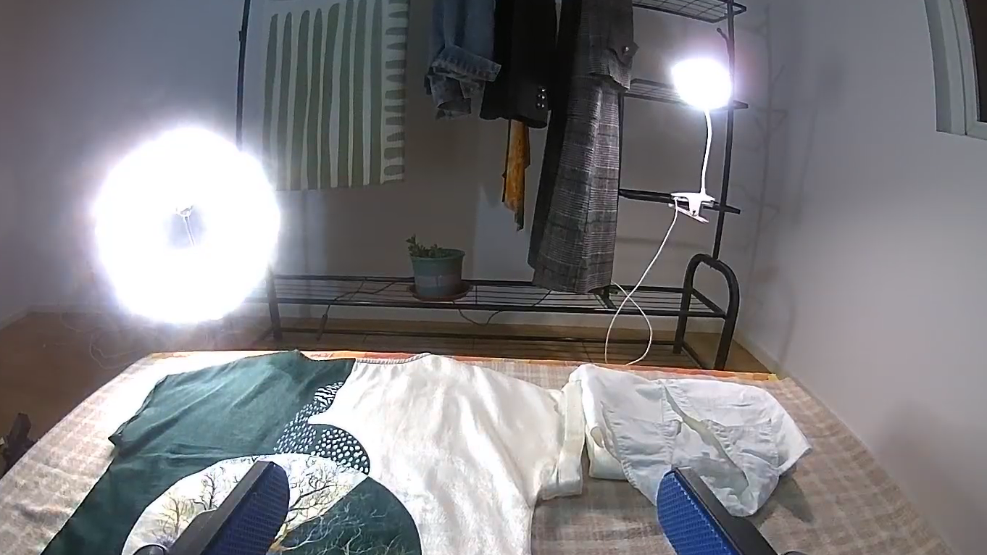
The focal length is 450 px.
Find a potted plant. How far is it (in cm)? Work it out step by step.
Location: (435, 264)
Opposite edges: (435, 244), (435, 299)
Size in the image = 299 - 244 = 55 px
Actual size ~ 14.5 cm
Depth = focal length * actual size / size in the image = 450 * 14.5 / 55 = 118.6 cm
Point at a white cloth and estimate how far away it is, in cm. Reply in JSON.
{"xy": [733, 434], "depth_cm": 42.9}
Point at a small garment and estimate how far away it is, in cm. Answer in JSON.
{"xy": [464, 68], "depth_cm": 83.9}
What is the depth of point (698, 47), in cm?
124.9
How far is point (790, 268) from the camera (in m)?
1.29
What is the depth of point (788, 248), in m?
1.30
